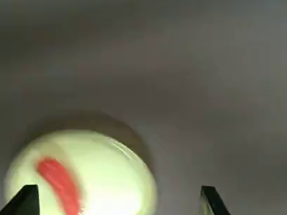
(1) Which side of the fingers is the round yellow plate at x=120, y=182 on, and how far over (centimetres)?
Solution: About 1.6 centimeters left.
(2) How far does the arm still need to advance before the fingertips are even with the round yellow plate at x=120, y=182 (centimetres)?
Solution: Around 20.4 centimeters forward.
